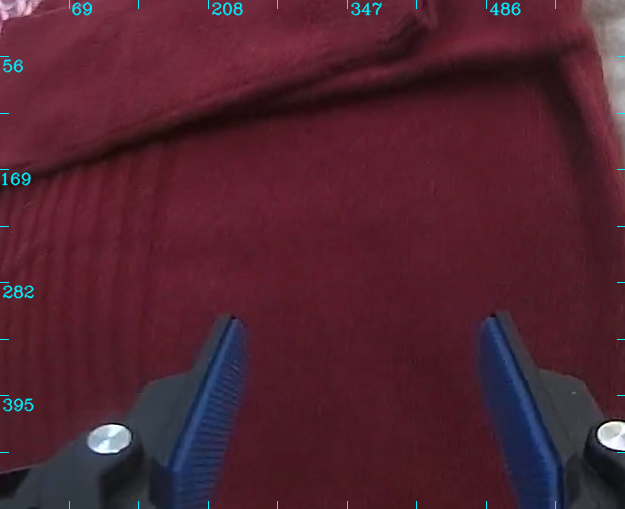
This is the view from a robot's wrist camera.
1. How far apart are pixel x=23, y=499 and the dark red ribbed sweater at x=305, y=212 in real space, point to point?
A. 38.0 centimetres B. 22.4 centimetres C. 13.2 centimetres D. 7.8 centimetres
B.
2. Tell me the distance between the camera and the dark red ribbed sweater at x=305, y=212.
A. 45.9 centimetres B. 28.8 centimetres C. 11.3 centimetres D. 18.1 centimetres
B.
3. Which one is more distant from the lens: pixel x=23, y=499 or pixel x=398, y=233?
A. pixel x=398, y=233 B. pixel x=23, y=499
A.
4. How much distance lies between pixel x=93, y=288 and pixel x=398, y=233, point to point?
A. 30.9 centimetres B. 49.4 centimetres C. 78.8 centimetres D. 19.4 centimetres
D.
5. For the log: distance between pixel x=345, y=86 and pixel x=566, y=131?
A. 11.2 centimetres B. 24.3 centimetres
A.
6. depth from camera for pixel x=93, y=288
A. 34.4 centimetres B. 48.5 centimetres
A.
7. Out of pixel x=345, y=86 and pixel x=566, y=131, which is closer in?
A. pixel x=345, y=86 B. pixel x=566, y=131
B.
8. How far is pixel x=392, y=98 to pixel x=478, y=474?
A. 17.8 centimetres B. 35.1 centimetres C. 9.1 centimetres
A.
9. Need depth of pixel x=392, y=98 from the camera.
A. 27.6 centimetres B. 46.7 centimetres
A.
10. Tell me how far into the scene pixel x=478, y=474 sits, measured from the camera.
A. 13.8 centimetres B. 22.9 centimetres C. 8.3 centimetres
B.
